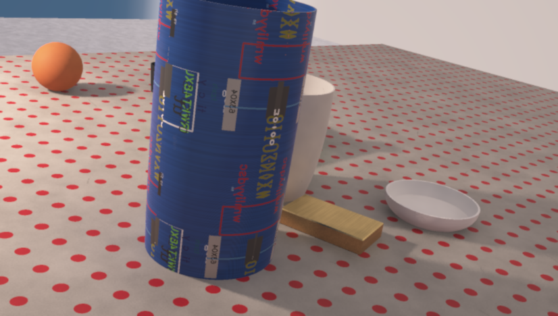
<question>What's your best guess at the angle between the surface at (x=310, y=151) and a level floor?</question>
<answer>about 85 degrees</answer>
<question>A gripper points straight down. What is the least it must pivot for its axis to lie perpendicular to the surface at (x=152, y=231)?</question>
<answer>about 88 degrees</answer>
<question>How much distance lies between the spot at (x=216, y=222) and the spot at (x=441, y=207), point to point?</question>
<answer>about 0.256 m</answer>
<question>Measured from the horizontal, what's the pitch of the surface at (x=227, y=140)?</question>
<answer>about 89 degrees</answer>
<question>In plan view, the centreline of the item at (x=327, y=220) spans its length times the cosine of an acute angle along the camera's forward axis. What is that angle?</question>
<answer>about 62 degrees</answer>
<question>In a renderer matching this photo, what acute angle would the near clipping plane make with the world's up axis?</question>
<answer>about 20 degrees</answer>
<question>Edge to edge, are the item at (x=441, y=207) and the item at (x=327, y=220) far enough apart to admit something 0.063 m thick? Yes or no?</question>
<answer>no</answer>
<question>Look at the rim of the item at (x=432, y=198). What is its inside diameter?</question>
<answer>about 0.078 m</answer>
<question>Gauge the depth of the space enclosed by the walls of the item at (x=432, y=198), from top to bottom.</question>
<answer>about 0.012 m</answer>
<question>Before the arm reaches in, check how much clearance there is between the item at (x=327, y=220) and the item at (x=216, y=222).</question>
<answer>about 0.025 m</answer>
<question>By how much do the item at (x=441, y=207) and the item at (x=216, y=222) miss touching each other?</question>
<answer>about 0.124 m</answer>
